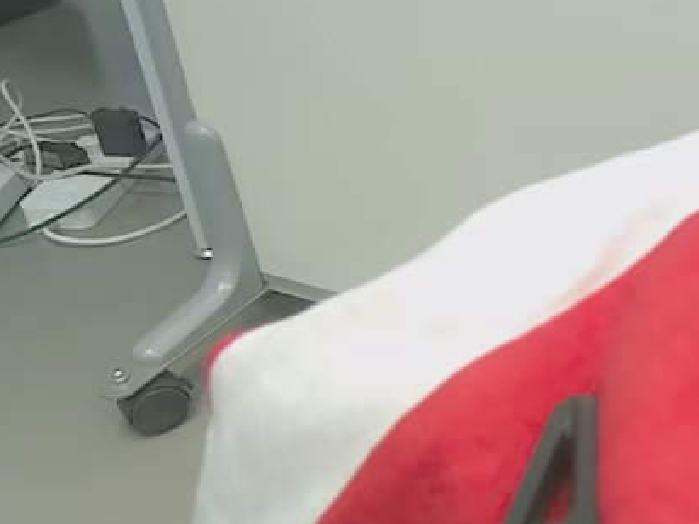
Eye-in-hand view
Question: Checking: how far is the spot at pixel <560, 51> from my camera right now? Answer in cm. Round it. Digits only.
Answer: 60

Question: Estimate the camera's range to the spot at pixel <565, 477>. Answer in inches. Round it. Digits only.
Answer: 3

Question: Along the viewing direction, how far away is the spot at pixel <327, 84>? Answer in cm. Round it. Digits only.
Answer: 75

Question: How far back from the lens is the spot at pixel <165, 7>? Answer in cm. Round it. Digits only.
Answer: 83

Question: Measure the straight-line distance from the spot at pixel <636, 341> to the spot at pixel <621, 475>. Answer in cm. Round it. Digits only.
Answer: 2

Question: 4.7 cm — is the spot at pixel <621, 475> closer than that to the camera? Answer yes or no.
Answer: No

